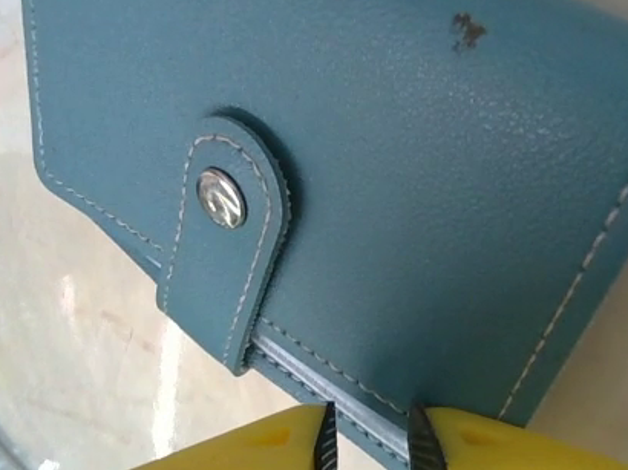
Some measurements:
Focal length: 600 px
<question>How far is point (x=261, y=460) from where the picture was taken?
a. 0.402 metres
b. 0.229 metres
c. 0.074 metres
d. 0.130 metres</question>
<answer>c</answer>
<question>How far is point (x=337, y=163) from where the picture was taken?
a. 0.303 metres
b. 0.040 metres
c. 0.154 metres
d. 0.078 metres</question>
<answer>d</answer>
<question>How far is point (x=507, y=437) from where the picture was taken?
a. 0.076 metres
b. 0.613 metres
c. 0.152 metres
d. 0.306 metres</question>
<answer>a</answer>
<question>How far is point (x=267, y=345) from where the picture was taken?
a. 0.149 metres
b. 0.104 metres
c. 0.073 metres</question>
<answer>b</answer>
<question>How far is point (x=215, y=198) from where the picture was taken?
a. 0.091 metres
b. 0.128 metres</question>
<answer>a</answer>
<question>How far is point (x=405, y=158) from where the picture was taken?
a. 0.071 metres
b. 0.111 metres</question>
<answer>a</answer>
